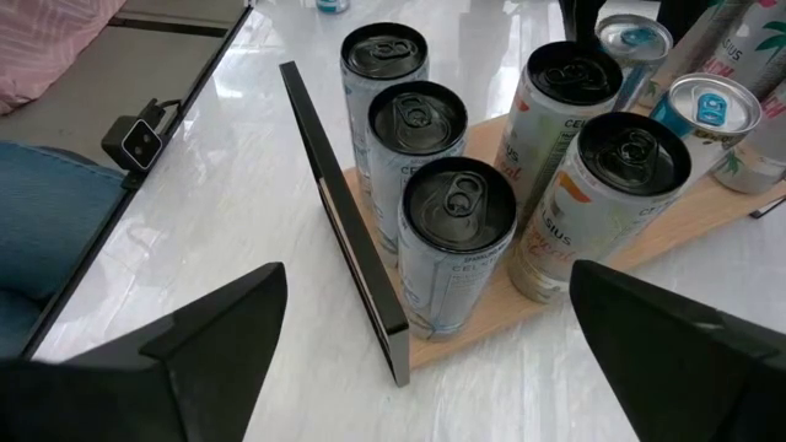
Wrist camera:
Which side of the fingers is the light wooden board at column 710, row 206 on, and how far over (m)?
Around 0.280 m to the right.
The white canned beverage at column 571, row 74: still ahead of the fingertips after they advance 0.07 m in the direction they face? Yes or no?
Yes.
Lateral offset, tool tip to the blue-topped can at column 708, row 108 (m)?
0.185 m to the right, more or less.
What's the approach-axis offset to the blue-topped can at column 708, row 108 from the fingertips (m)?
0.159 m more.
